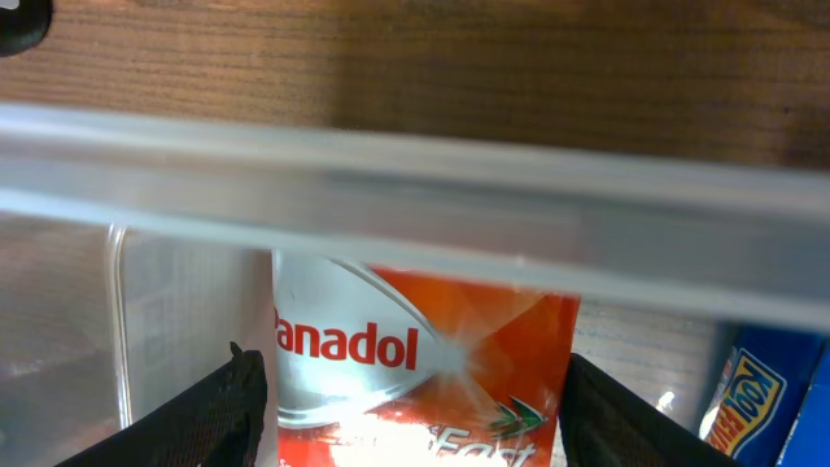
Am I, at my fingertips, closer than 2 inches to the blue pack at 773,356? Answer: No.
